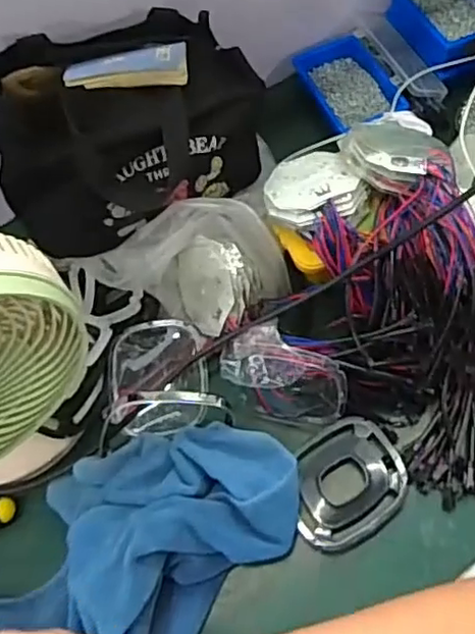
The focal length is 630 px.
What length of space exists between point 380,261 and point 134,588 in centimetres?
34.5

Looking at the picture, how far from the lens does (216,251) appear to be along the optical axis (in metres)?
0.623

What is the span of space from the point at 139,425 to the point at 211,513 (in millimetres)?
120

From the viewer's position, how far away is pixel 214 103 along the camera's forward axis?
59.5cm

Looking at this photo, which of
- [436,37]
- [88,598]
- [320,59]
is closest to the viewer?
[88,598]

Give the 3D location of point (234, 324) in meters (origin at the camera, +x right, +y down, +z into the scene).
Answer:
(0.000, 0.002, 0.633)

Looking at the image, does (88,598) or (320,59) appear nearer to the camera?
(88,598)

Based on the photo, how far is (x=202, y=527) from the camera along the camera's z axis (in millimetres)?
596

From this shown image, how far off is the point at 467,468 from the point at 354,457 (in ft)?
0.351

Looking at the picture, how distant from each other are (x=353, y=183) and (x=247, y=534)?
1.089ft

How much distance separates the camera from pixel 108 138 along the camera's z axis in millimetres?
555

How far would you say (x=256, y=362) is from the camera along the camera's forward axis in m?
0.622

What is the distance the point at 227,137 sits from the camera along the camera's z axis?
62.1 cm

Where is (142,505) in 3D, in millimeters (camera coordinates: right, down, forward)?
(-80, 156, 613)

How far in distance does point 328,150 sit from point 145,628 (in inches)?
17.89

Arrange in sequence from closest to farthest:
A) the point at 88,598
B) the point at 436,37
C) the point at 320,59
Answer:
the point at 88,598, the point at 436,37, the point at 320,59

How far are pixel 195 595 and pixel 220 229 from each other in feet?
1.067

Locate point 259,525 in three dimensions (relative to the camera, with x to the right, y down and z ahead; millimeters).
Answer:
(23, 176, 615)

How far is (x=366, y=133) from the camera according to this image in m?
0.613

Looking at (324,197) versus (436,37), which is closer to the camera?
(324,197)

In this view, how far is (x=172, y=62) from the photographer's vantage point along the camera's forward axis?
0.555 m

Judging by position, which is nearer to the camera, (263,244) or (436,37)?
(263,244)

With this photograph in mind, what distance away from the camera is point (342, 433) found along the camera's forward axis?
65.4 centimetres
